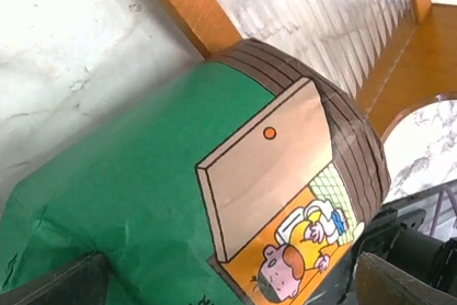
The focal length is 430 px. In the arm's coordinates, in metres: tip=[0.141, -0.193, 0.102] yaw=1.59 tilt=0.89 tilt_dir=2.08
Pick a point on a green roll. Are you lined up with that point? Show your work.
Green roll: at (224, 194)
Spot straight below the gripper: (226, 264)
Offset right in the picture: about 0.005 m
Offset up in the picture: about 0.024 m
Picture right, in the arm's axes = (cos(yaw), sin(yaw)) = (cos(1.59), sin(1.59)) = (-0.019, 1.000)
Picture up, in the arm's axes = (-sin(yaw), cos(yaw)) = (-1.000, -0.019)
Move = offset right * picture right + offset up * picture up = 0.005 * (-0.019, 1.000) + 0.024 * (-1.000, -0.019) = (-0.024, 0.005) m
Target = tip + move = (0.141, -0.193) + (-0.024, 0.005) = (0.117, -0.188) m
Length of the move = sqrt((-0.024)^2 + 0.005^2) = 0.025 m
Lined up (within 0.02 m)? 0.025 >= 0.02, so no
